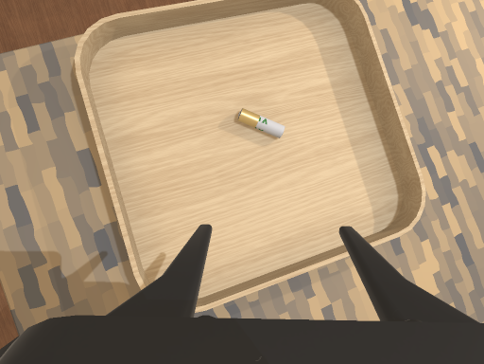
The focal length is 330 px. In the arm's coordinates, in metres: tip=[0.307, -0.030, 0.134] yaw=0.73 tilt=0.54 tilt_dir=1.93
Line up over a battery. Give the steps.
Battery: pixel (261, 123)
Going straight down, the gripper lands at: (214, 224)
Error right in the picture ≈ 0.046 m
Error up in the picture ≈ 0.105 m
Picture right, in the arm's axes = (cos(yaw), sin(yaw)) = (cos(0.73), sin(0.73)) = (0.745, 0.667)
Picture up, in the arm's axes = (-sin(yaw), cos(yaw)) = (-0.667, 0.745)
Move = error right * picture right + error up * picture up = 0.046 * (0.745, 0.667) + 0.105 * (-0.667, 0.745) = (-0.036, 0.109) m
Goal = tip + move = (0.307, -0.030) + (-0.036, 0.109) = (0.271, 0.079) m
Distance to move = sqrt((-0.036)^2 + 0.109^2) = 0.115 m
Lined up already (within 0.02 m)? 0.115 >= 0.02, so no
